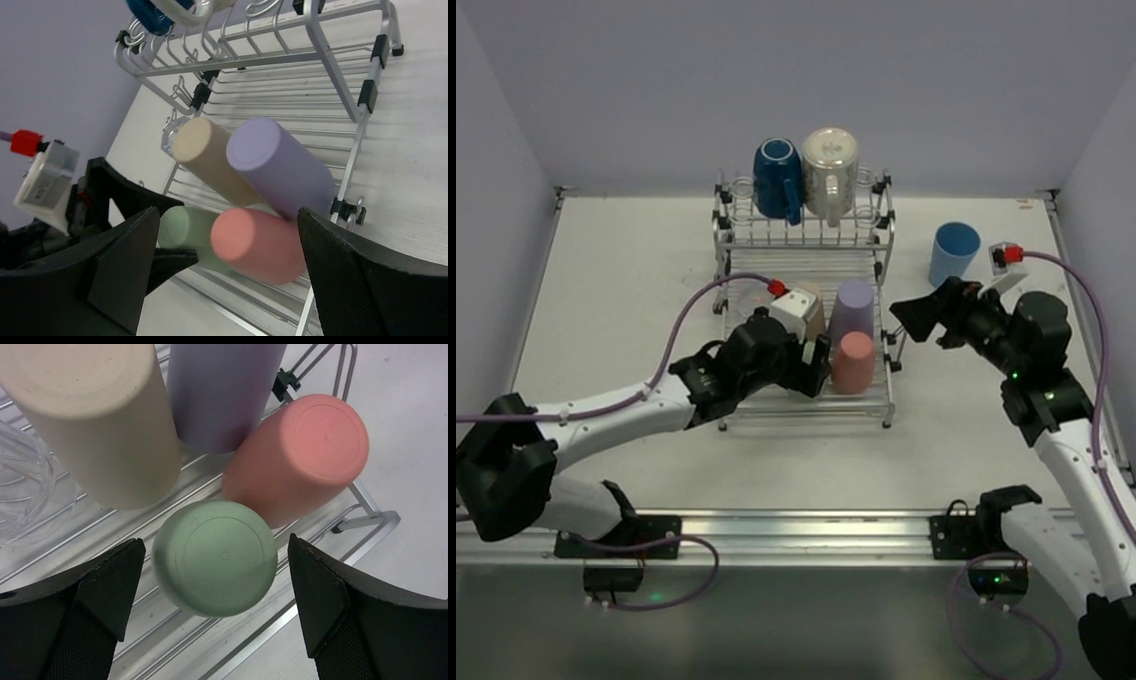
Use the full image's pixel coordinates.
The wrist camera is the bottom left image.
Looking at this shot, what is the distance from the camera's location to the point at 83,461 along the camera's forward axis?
5.25 inches

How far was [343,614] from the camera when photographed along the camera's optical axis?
81mm

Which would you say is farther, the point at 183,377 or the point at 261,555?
the point at 183,377

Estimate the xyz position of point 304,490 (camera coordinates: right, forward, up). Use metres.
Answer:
(0.041, 0.147, 0.013)

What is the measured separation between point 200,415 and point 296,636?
0.757 feet

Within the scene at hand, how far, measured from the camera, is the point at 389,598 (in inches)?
2.75

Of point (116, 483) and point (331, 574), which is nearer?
point (331, 574)

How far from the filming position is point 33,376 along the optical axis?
99 mm

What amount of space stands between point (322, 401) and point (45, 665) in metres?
0.159

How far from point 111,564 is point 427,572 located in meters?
0.355

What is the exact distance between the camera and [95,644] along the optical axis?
0.317 ft

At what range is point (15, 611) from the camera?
61 millimetres

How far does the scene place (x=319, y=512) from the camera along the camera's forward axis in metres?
0.303

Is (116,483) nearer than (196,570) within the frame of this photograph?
No

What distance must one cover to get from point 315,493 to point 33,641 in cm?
13.2

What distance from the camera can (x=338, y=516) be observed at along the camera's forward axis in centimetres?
30.2

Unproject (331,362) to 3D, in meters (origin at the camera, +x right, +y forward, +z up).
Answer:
(0.127, 0.335, 0.188)
